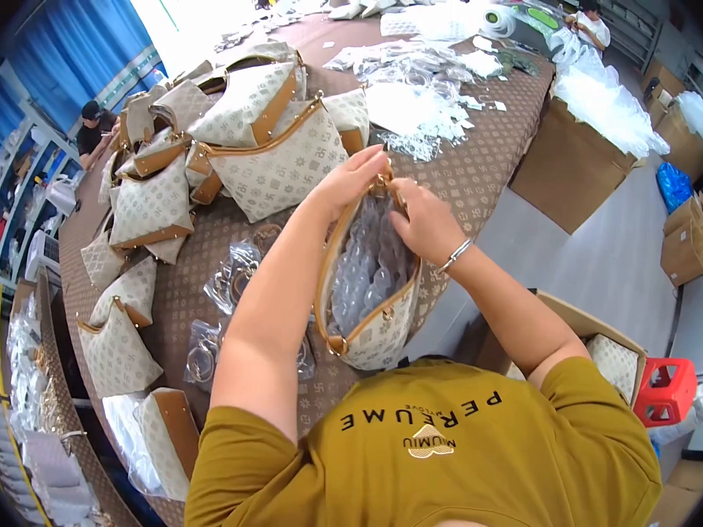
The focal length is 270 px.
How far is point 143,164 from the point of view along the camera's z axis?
0.569m

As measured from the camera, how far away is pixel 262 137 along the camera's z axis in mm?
590

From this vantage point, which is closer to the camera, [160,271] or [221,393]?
[221,393]

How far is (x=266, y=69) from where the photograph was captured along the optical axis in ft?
1.936

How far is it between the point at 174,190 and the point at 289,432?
64.8 centimetres

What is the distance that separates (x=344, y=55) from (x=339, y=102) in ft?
1.886

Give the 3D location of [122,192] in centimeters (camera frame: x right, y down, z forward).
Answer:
(-69.6, -21.9, 57.9)

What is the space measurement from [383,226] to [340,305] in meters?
0.129

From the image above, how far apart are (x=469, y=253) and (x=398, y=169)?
43.0 cm

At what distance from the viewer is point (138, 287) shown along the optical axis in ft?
1.918

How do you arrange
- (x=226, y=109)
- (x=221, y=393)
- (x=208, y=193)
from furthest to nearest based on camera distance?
(x=208, y=193)
(x=226, y=109)
(x=221, y=393)

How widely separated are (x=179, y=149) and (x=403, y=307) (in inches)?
29.19

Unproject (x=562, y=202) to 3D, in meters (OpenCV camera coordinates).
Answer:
(1.128, -0.335, 1.100)

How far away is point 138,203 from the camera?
1.804 ft

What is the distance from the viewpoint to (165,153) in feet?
1.956

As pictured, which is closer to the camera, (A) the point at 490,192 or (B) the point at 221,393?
(B) the point at 221,393

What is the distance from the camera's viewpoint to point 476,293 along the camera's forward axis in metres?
0.297

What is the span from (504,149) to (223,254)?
0.842m

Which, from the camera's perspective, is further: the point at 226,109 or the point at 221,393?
the point at 226,109

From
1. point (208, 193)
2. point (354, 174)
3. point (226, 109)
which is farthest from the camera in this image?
point (208, 193)

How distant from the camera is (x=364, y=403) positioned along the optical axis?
24.1 cm

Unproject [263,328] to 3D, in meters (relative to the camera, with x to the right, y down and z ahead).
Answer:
(-0.088, 0.064, 0.254)

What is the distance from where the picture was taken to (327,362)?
52.6cm
